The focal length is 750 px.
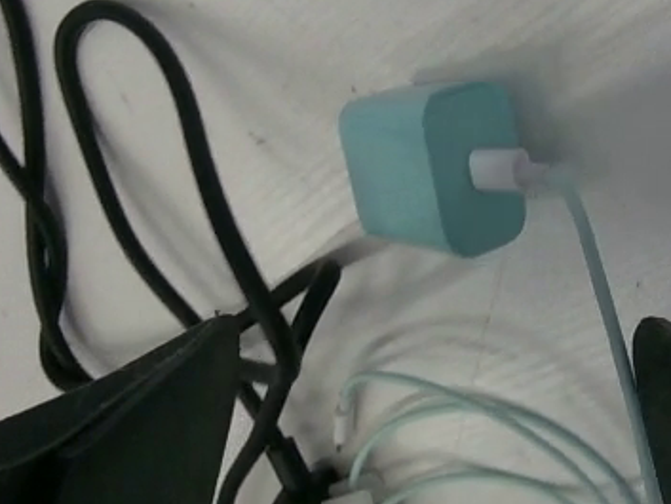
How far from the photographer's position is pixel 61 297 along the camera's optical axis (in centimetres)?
33.2

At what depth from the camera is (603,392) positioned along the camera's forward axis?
21.7 centimetres

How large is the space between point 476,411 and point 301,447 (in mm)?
80

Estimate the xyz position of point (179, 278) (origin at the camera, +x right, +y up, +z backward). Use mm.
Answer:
(-59, -10, -298)

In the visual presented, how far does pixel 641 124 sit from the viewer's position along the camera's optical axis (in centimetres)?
18.7

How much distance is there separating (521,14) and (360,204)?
67mm

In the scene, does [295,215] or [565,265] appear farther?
[295,215]

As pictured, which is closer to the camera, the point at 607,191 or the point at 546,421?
the point at 607,191

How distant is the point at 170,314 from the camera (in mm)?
312

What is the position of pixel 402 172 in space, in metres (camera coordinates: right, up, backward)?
(0.016, 0.019, -0.178)

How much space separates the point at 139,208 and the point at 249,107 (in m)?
0.070

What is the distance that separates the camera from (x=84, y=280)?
1.076ft

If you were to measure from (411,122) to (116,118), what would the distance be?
151 millimetres

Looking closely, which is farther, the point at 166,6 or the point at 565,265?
the point at 166,6

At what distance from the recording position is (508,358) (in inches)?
9.10

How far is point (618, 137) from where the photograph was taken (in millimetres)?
191

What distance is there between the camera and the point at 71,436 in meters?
0.091

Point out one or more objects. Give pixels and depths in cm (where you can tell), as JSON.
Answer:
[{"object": "black cable", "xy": [111, 198]}, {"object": "loose teal charger", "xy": [432, 164], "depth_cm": 17.1}]
